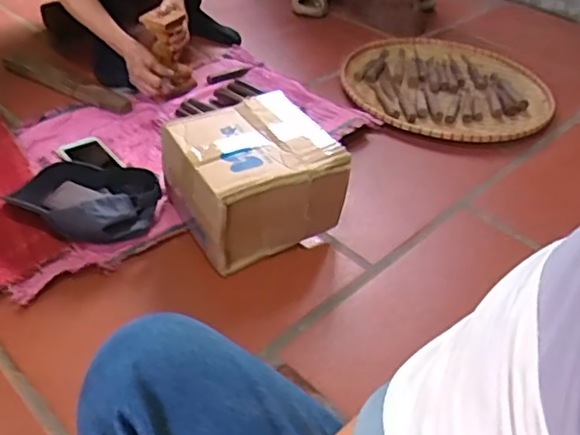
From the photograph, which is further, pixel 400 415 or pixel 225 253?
pixel 225 253

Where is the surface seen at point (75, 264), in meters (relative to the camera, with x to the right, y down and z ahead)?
(-0.331, 0.073, 0.907)

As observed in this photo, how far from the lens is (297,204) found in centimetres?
88.7

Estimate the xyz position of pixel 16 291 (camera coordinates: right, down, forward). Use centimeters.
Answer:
(-39.9, 10.7, 85.9)

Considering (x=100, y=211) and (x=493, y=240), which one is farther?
(x=493, y=240)

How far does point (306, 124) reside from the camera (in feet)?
3.13

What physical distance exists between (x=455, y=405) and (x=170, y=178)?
84.8 cm

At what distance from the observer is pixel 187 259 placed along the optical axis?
3.047 feet

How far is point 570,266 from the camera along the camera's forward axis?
20.2 cm

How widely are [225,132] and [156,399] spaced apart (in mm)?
638

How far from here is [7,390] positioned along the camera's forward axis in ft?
2.43

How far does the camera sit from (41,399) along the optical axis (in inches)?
29.14

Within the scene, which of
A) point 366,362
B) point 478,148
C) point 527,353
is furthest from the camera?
point 478,148

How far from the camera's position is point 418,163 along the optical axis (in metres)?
1.20

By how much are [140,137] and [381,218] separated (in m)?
0.51

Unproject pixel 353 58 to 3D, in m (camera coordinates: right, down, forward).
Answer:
(0.155, -0.393, 1.453)

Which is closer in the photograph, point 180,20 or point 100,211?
point 100,211

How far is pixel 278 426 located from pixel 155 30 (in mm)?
1047

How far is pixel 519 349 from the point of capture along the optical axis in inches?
7.89

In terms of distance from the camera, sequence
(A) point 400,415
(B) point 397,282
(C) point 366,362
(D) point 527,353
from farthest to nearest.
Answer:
1. (B) point 397,282
2. (C) point 366,362
3. (A) point 400,415
4. (D) point 527,353

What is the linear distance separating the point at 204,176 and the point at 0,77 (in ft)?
2.40

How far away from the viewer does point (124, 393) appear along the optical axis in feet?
1.15

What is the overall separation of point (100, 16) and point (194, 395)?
1.08 meters
